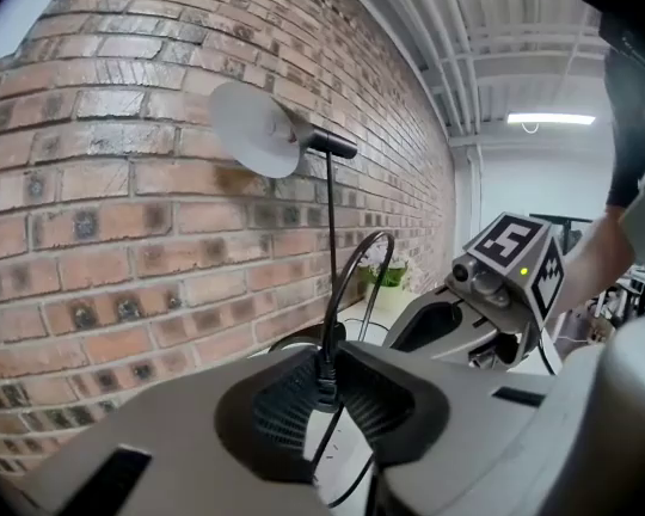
Looking at this photo, would you say the surface at (391,149) is nearer to the camera than the surface at (262,219)? (yes/no) -> No.
checking depth order, the surface at (302,235) or the surface at (330,385) nearer the camera? -> The surface at (330,385).
Camera distance of the surface at (348,286)? -> 56.3 centimetres.
Farther one, the surface at (449,133) or the surface at (379,160)? -> The surface at (449,133).
What is the direct line distance between the surface at (391,149) and the surface at (262,219)? -> 69.0 centimetres.
What distance separates the surface at (302,235) from the surface at (348,286)? -> 24.1 centimetres.
